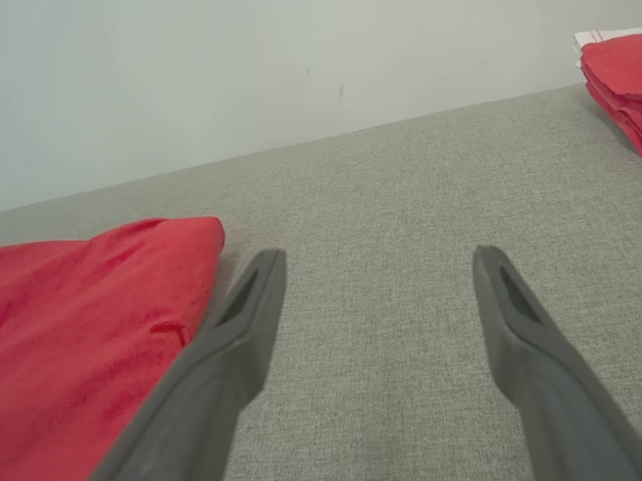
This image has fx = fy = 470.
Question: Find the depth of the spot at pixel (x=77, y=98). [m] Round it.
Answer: 0.68

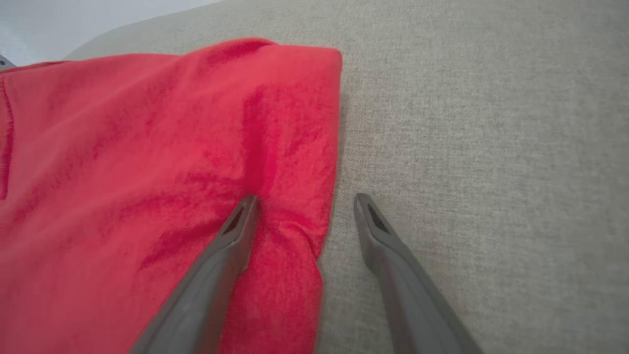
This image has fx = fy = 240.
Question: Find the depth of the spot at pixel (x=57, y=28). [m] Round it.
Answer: 0.59

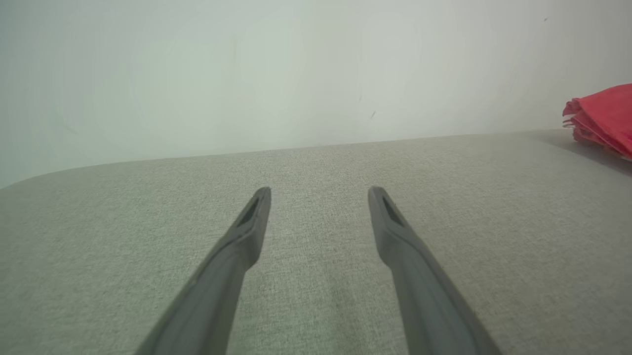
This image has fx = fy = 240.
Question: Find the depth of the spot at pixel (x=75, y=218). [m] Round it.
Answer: 0.21

